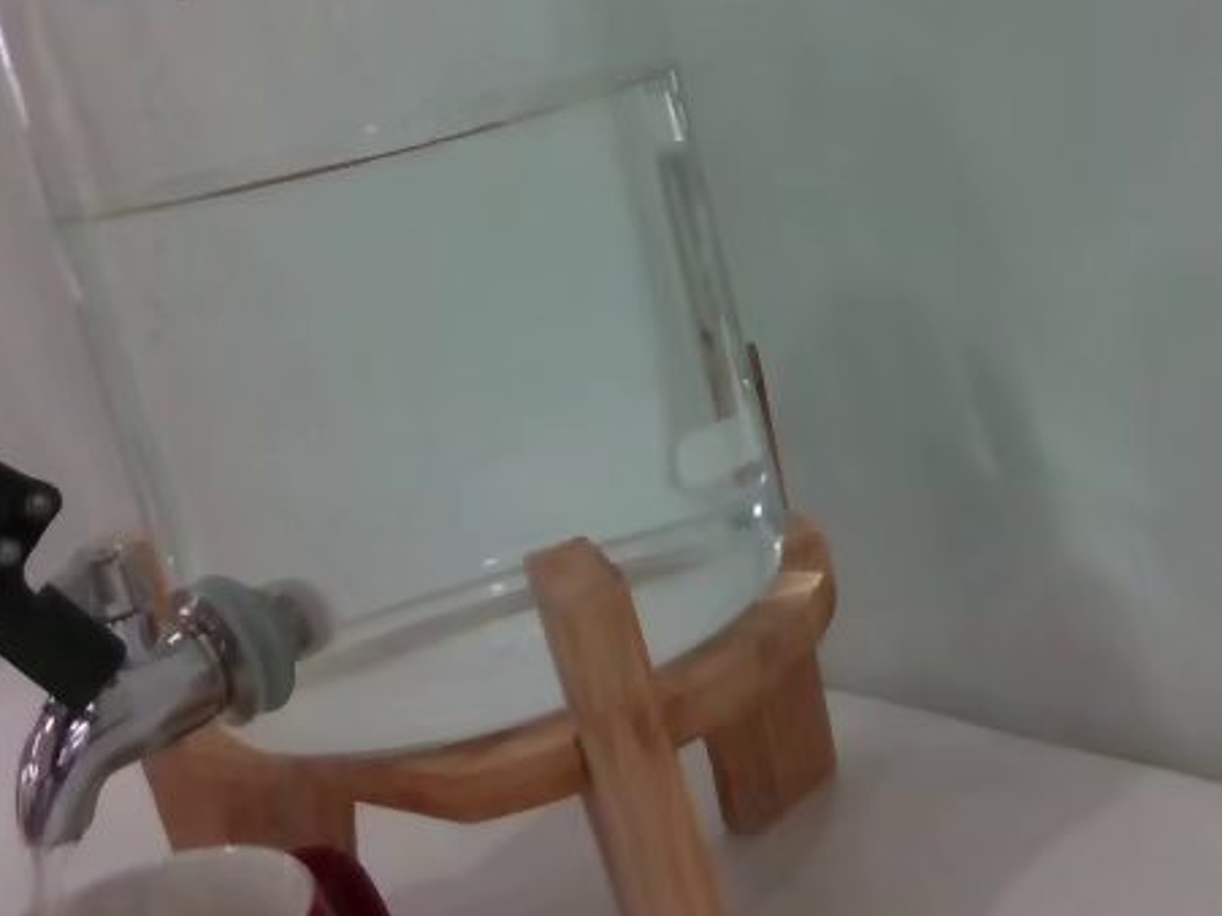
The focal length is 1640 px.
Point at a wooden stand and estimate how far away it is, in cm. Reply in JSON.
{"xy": [743, 692], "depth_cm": 37.0}
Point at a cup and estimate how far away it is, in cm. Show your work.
Position in the image: (269, 873)
Edge pixels: (90, 883), (369, 883)
Apparent span = 369 - 90 = 279 px
True span: about 6.4 cm
Depth = focal length * true span / apparent span = 1640 * 6.4 / 279 = 37.6 cm
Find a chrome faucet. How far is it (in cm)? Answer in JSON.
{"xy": [237, 638], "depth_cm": 35.7}
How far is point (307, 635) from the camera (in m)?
0.365
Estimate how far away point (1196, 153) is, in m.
0.419
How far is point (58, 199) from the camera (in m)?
0.358
